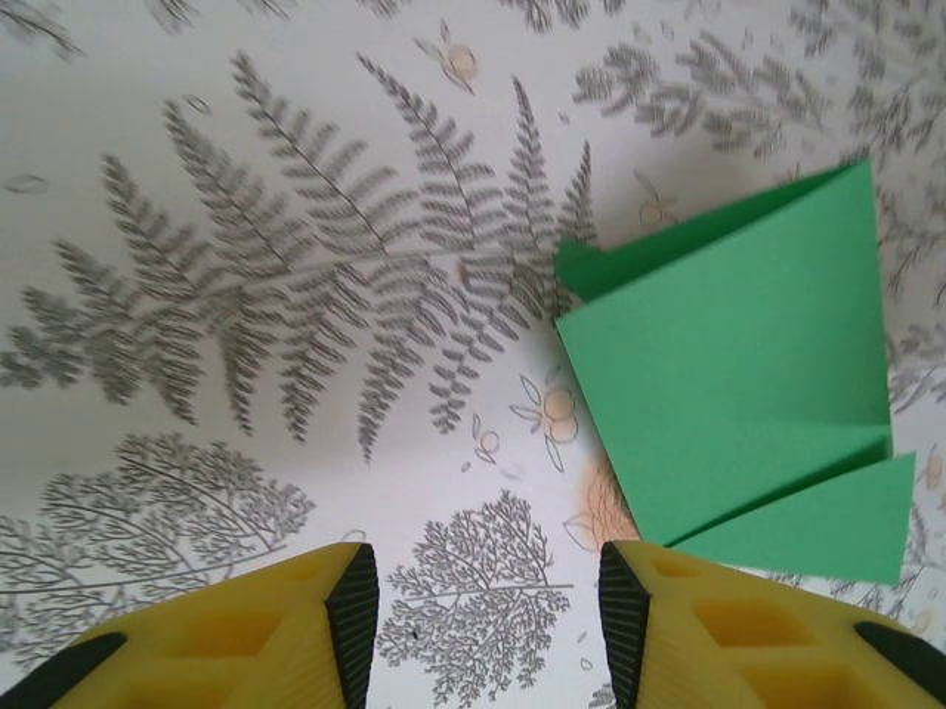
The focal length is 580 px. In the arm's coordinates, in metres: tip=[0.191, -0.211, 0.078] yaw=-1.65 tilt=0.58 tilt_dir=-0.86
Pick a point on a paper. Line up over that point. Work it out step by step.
Paper: at (739, 384)
Spot straight below the gripper: (384, 473)
Offset right in the image ≈ 0.099 m
Offset up in the image ≈ 0.021 m
Image right, in the arm's axes = (cos(yaw), sin(yaw)) = (cos(-1.65), sin(-1.65)) = (-0.079, -0.997)
Image up, in the arm's axes = (-sin(yaw), cos(yaw)) = (0.997, -0.079)
Move = offset right × image right + offset up × image up = 0.099 × (-0.079, -0.997) + 0.021 × (0.997, -0.079) = (0.013, -0.100) m
Target = tip + move = (0.191, -0.211) + (0.013, -0.100) = (0.204, -0.311) m
Distance to move = √(0.013² + (-0.100)²) = 0.101 m
Lined up to begin with (within 0.02 m)? 0.101 ≥ 0.02, so no
